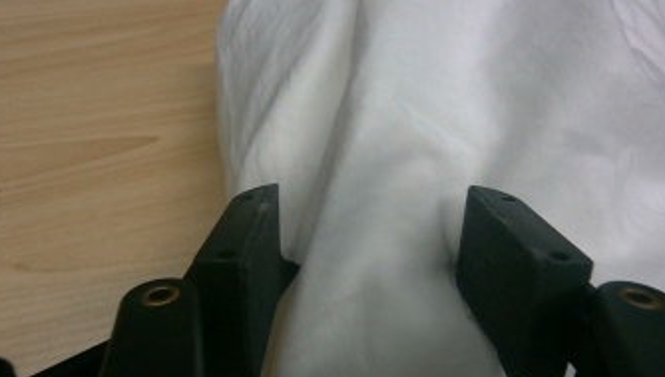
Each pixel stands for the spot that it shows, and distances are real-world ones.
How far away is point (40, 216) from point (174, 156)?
0.056m

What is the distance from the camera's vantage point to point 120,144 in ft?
0.633

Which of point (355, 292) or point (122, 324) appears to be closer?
point (122, 324)

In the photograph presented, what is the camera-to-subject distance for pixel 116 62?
22.6cm

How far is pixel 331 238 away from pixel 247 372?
0.043 m

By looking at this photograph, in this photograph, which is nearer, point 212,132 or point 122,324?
point 122,324

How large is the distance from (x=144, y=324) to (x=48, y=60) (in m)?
0.213

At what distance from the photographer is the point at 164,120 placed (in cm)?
20.5

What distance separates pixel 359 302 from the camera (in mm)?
98

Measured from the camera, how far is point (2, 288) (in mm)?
148

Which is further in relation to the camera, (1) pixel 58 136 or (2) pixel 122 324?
(1) pixel 58 136

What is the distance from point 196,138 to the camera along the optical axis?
200 mm

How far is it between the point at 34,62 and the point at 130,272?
135mm

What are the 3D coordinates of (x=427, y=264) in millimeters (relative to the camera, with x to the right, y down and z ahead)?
(24, 19, 109)

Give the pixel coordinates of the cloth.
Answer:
(506, 118)

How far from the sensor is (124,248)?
0.163 m

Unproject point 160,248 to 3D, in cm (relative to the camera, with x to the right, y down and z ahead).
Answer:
(-6.6, 2.3, 16.5)

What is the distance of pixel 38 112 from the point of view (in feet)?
0.653
